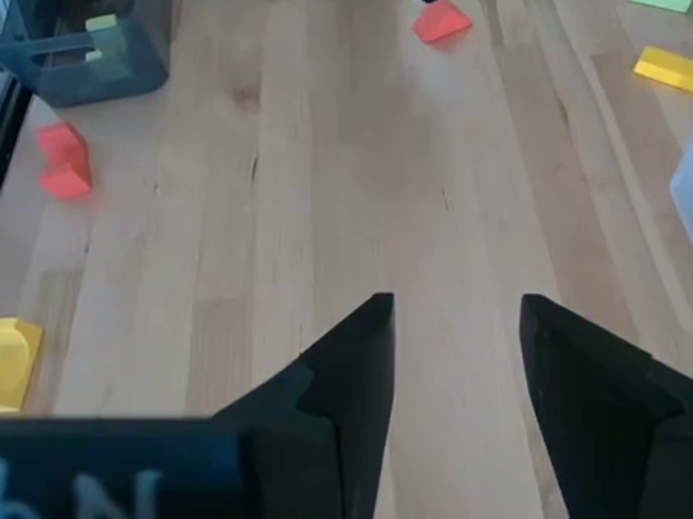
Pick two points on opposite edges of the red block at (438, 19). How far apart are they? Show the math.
Actual size ≈ 5.2 cm
Endpoints: (414, 29), (458, 11)
Apparent size = √((458 - 414)² + (29 - 11)²) = 48 px
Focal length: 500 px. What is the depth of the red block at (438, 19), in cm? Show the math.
Depth = focal length × actual size / apparent size = 500 × 5.2 / 48 = 54.2 cm
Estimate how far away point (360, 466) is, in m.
0.077
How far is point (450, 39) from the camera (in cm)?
51.6
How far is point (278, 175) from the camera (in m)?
0.441
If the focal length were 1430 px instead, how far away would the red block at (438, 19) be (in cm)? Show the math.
Depth = focal length × actual size / apparent size = 1430 × 5.2 / 48 = 154.9 cm
